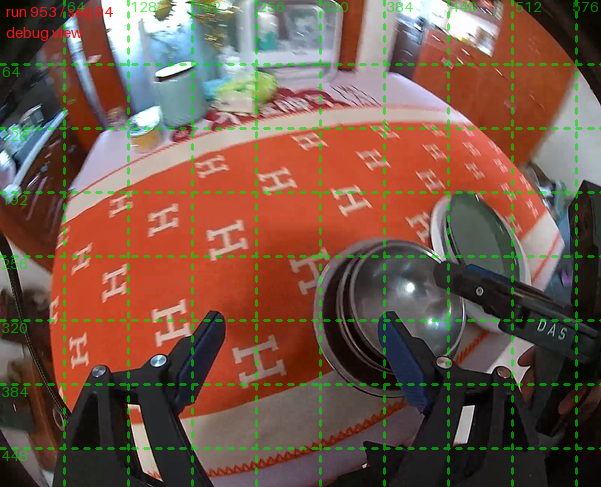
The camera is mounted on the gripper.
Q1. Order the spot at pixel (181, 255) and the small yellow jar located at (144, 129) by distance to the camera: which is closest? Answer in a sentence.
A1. Looking at the spot at pixel (181, 255) and the small yellow jar located at (144, 129), the camera sits closer to the spot at pixel (181, 255).

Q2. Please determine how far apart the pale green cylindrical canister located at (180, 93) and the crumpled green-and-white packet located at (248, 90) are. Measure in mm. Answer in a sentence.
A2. The crumpled green-and-white packet located at (248, 90) lies at a distance from the pale green cylindrical canister located at (180, 93) of about 141 mm.

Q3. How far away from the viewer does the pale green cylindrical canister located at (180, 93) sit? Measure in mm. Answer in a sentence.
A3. The distance between the lens and the pale green cylindrical canister located at (180, 93) is 333 mm.

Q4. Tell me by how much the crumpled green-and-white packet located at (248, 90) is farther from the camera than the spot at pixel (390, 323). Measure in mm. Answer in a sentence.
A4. From the viewpoint, the crumpled green-and-white packet located at (248, 90) is farther than the spot at pixel (390, 323) by approximately 271 mm.

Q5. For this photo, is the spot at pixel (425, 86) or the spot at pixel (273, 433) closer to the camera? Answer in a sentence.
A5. Of the spot at pixel (425, 86) and the spot at pixel (273, 433), the camera is closer to the spot at pixel (273, 433).

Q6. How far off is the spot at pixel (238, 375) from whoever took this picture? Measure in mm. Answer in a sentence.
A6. From the viewpoint of this photo, the spot at pixel (238, 375) is 207 mm away.

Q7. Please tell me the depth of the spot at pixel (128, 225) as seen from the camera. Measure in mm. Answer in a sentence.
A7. The camera depth at the spot at pixel (128, 225) is 283 mm.

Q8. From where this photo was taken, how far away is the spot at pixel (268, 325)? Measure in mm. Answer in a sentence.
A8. The camera depth at the spot at pixel (268, 325) is 233 mm.

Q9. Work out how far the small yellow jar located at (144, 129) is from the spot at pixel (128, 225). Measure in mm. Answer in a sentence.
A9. The 3D distance between the small yellow jar located at (144, 129) and the spot at pixel (128, 225) comes to 219 mm.

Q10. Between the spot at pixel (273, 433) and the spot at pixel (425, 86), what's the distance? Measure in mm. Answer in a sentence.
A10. The spot at pixel (425, 86) lies at a distance from the spot at pixel (273, 433) of about 2588 mm.

